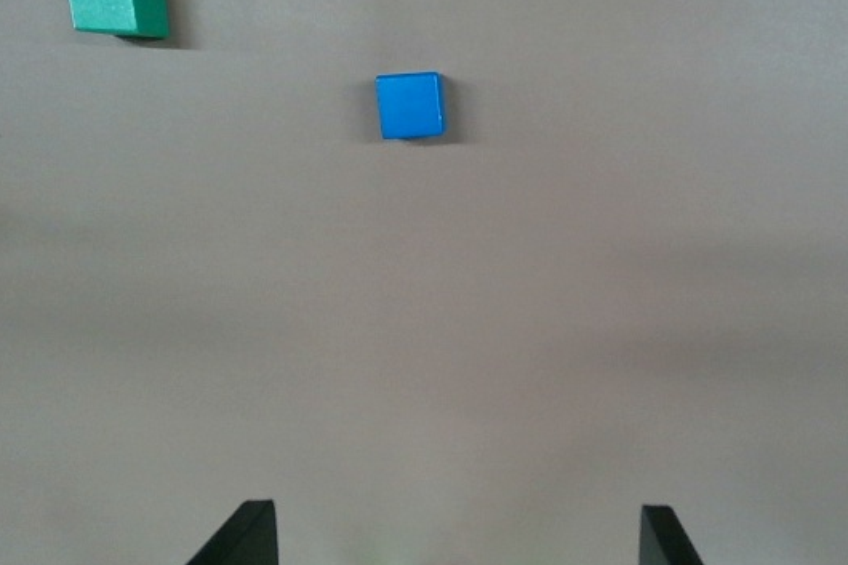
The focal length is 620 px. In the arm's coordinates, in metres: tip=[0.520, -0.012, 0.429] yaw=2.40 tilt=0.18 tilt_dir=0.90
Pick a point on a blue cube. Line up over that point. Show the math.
Blue cube: pixel (410, 103)
Going straight down, the gripper lands at: (483, 222)
Gap right in the image ≈ -0.056 m
Gap up in the image ≈ 0.107 m
Image right, in the arm's axes = (cos(yaw), sin(yaw)) = (cos(2.40), sin(2.40)) = (-0.737, 0.675)
Image up, in the arm's axes = (-sin(yaw), cos(yaw)) = (-0.675, -0.737)
Move = gap right × image right + gap up × image up = -0.056 × (-0.737, 0.675) + 0.107 × (-0.675, -0.737) = (-0.031, -0.117) m
Target = tip + move = (0.520, -0.012) + (-0.031, -0.117) = (0.489, -0.129) m
Length of the move = √((-0.031)² + (-0.117)²) = 0.121 m
Lined up to begin with (within 0.02 m)? 0.121 ≥ 0.02, so no
